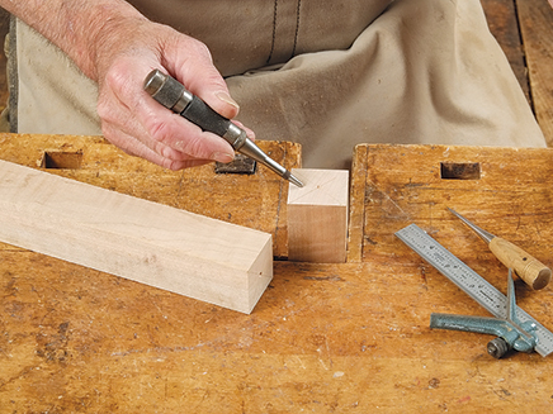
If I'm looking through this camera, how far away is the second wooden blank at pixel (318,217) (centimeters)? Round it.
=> 70 centimeters.
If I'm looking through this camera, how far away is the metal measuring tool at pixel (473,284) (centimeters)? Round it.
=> 69 centimeters.
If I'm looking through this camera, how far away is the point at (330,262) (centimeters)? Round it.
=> 72 centimeters.
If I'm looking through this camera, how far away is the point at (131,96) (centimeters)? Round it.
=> 69 centimeters.
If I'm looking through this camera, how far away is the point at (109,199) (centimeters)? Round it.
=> 72 centimeters.
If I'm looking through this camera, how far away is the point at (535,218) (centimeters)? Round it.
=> 74 centimeters.
